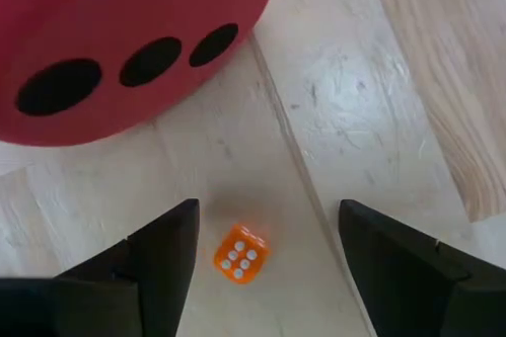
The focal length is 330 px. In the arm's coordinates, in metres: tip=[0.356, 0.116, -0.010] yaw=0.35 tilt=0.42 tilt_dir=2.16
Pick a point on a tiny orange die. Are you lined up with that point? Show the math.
Tiny orange die: at (240, 253)
Where the gripper would land: (270, 210)
Error right in the picture: about -0.010 m
Error up in the picture: about -0.015 m
Picture right, in the arm's axes = (cos(yaw), sin(yaw)) = (cos(0.35), sin(0.35)) = (0.939, 0.343)
Picture up, in the arm's axes = (-sin(yaw), cos(yaw)) = (-0.343, 0.939)
Move = error right * picture right + error up * picture up = -0.010 * (0.939, 0.343) + (-0.015) * (-0.343, 0.939) = (-0.004, -0.018) m
New position = tip + move = (0.356, 0.116) + (-0.004, -0.018) = (0.352, 0.098) m
Distance to move = sqrt((-0.004)^2 + (-0.018)^2) = 0.018 m
Lined up (within 0.02 m)? 0.018 < 0.02, so yes
